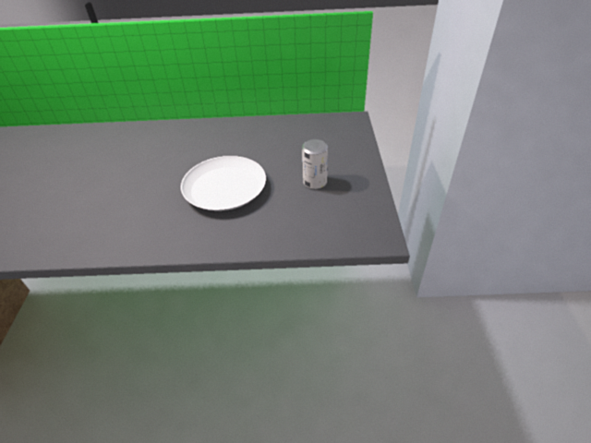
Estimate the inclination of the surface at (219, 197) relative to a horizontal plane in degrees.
0°
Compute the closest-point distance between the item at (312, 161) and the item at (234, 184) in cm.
10.3 centimetres
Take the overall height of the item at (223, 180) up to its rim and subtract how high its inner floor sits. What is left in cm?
2.3 centimetres
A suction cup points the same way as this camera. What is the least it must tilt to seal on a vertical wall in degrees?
44°
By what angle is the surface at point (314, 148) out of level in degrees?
2°
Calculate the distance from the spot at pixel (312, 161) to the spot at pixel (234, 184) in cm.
23.6 centimetres
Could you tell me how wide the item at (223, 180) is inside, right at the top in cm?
22.4 centimetres
